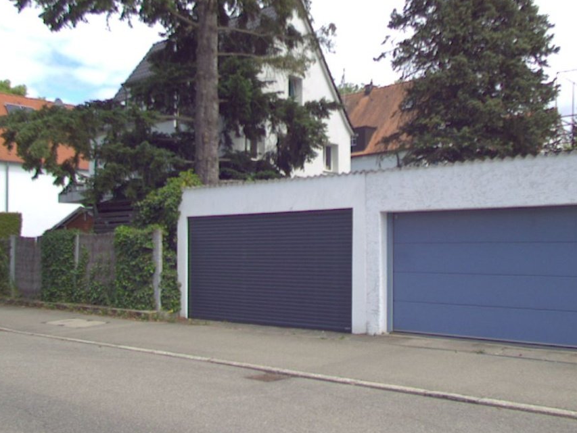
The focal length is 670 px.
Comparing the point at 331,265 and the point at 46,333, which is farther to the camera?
the point at 46,333

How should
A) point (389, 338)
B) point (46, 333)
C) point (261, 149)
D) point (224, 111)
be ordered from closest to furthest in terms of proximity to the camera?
point (389, 338) < point (46, 333) < point (224, 111) < point (261, 149)

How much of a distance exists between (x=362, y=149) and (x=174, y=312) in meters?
27.0

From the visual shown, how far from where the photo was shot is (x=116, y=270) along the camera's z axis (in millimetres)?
16407

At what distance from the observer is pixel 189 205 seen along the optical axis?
15.7m

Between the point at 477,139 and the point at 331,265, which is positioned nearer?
the point at 331,265

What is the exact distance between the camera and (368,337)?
12.3 metres

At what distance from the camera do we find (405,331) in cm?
1224

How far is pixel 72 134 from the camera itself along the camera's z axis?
18.3 metres

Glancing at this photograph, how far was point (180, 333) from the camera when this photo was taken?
14049 millimetres

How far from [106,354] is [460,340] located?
619 cm

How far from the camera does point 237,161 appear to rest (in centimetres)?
2198

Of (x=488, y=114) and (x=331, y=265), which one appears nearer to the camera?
(x=331, y=265)

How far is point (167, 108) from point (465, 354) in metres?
13.7

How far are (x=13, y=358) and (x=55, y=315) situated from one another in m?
6.86

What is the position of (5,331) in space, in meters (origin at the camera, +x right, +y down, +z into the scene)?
(-6.47, 2.56, 15.33)

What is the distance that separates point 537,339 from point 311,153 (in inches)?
467

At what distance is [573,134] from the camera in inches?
742

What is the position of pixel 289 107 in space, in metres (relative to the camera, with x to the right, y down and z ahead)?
(0.03, -3.22, 20.76)

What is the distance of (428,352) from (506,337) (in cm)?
131

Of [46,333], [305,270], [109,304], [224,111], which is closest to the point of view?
[305,270]

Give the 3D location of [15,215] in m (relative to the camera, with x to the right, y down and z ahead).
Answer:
(-16.56, -0.04, 40.86)

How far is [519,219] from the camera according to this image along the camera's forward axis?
1098 cm
